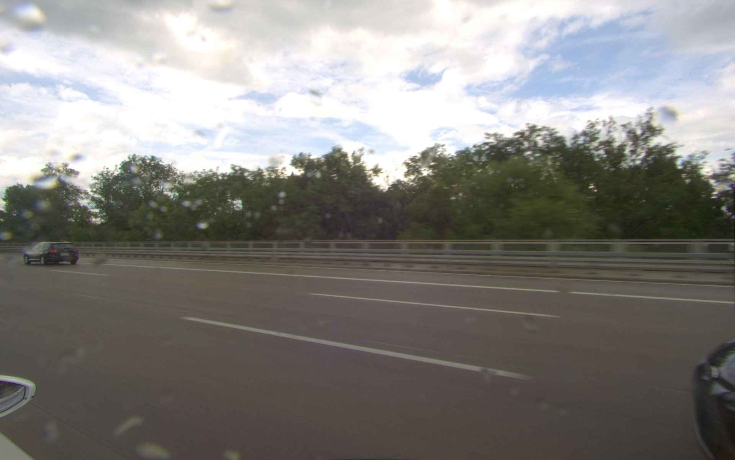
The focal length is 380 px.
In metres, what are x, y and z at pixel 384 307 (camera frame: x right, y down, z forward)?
(0.36, 1.50, 8.39)

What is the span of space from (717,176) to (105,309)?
2045 inches

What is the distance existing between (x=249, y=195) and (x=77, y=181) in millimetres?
64294

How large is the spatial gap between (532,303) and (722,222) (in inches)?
1569

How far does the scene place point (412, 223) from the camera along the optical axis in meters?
34.2

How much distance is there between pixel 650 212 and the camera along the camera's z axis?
4159 centimetres

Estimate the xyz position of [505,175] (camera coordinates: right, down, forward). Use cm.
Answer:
(922, -397, 2525)

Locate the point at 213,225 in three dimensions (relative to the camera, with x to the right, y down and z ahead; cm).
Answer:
(-1316, -91, 3207)

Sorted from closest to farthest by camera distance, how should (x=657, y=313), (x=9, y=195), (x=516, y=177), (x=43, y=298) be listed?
(x=657, y=313), (x=43, y=298), (x=516, y=177), (x=9, y=195)

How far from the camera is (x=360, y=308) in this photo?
831cm

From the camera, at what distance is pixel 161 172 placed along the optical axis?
258 feet

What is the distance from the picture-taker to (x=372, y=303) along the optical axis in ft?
29.8

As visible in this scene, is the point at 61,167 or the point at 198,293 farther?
the point at 61,167

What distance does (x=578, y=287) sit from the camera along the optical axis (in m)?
11.8

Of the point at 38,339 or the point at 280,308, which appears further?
the point at 280,308

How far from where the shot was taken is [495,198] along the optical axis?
75.9ft

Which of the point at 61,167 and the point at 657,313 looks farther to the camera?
the point at 61,167

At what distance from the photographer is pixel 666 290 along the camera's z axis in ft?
36.7

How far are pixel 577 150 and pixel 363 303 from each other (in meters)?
32.9

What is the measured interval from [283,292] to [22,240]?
234 ft

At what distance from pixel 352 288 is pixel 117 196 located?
226 feet

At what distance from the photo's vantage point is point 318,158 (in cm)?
4032

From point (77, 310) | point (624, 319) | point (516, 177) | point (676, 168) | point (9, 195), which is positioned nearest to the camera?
point (624, 319)
